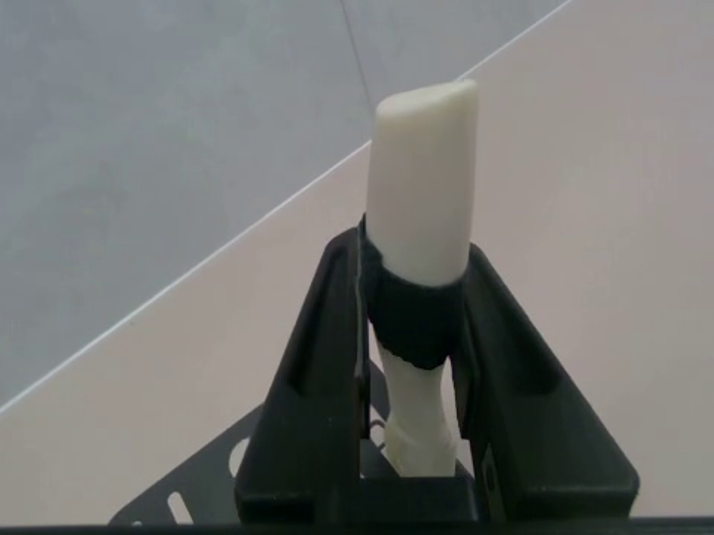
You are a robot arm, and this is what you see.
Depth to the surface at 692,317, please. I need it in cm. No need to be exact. 43 cm
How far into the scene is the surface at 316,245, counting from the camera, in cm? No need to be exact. 62 cm
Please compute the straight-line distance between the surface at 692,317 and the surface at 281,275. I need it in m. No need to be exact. 0.44 m
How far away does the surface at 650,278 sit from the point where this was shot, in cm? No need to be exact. 47 cm
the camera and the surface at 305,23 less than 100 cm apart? yes
